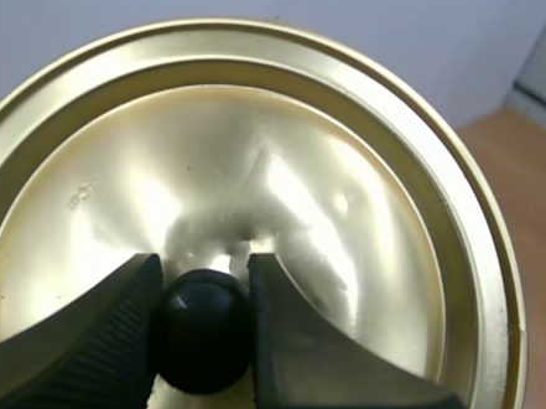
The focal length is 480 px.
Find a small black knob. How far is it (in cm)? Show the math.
Location: (203, 314)
Edges: (202, 270), (202, 393)
Apparent size = 393 − 270 = 123 px
True size ≈ 2.9 cm
Depth = focal length × true size ÷ apparent size = 480 × 2.9 ÷ 123 = 11.3 cm
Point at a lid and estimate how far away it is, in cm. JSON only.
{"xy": [195, 141], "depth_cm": 14.6}
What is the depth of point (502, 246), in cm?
13.3
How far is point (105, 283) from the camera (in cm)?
10.4
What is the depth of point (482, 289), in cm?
13.2
